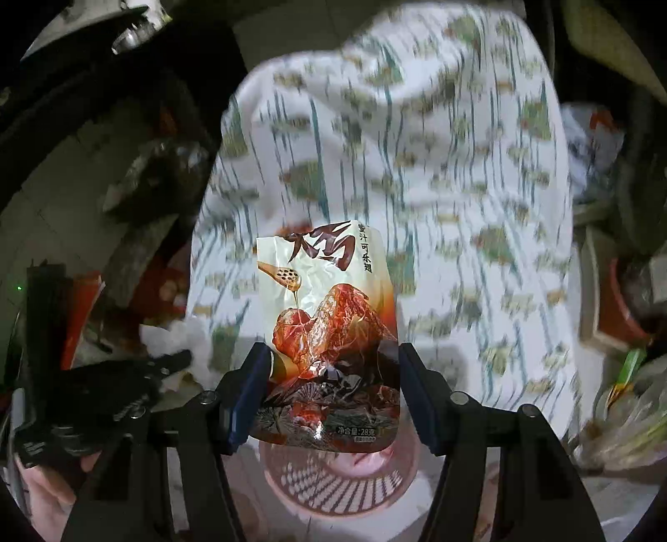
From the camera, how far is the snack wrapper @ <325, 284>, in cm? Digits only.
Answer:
12.2
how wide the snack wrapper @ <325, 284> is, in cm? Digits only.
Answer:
6.2
